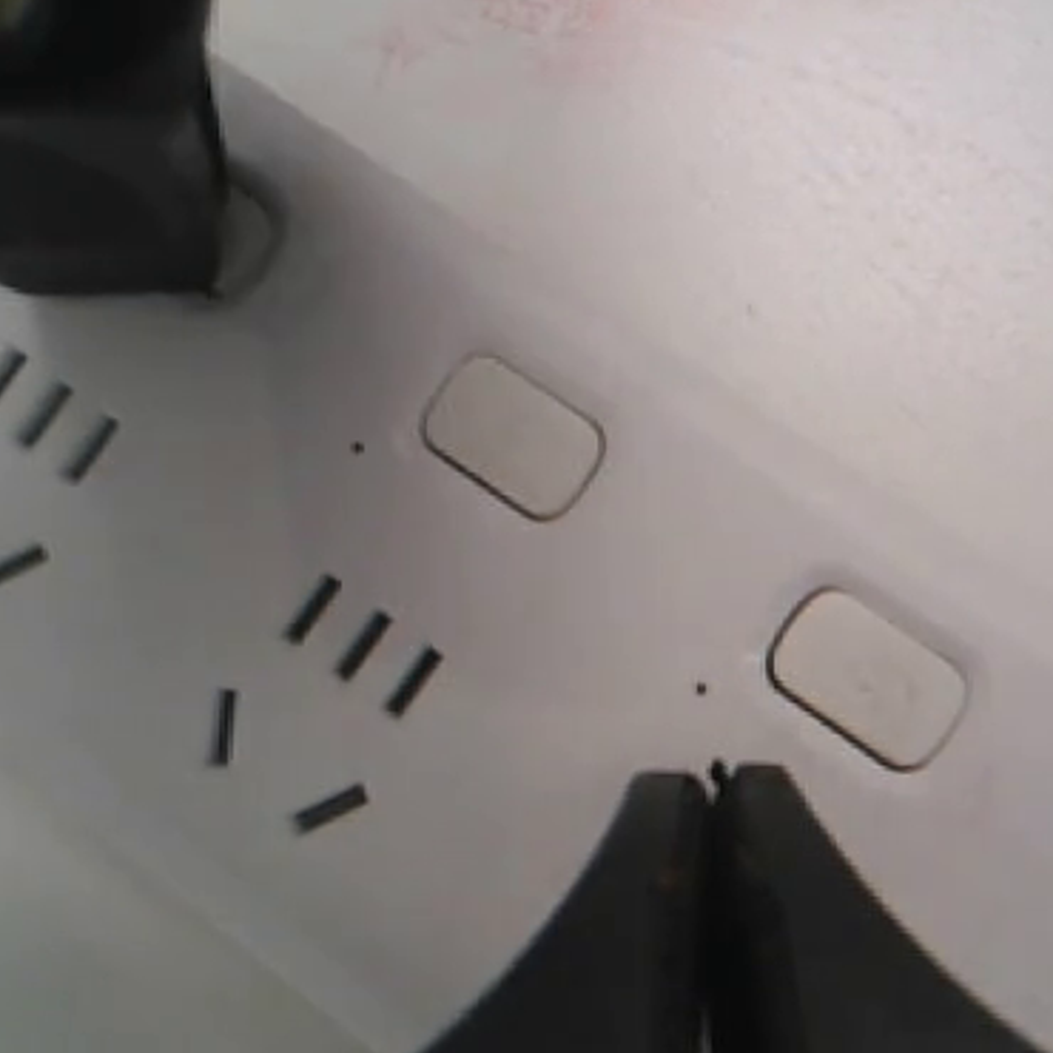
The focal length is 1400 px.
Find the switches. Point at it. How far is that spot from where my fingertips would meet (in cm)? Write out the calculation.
Where the fingertips would meet: pixel (720, 933), depth ≈ 12.0 cm
Switches: pixel (866, 678), depth ≈ 14.8 cm
Ahead = object depth − fingertip depth = 14.8 − 12.0 = 2.8 cm
Right of the fingertips ≈ 1.6 cm
Down from the fingertips ≈ -1.9 cm
Distance = √(ahead² + right² + down²) = √(2.8² + 1.6² + (-1.9)²) = 3.7 cm
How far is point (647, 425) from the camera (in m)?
0.157
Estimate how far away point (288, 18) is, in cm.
17.2
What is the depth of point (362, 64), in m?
0.170
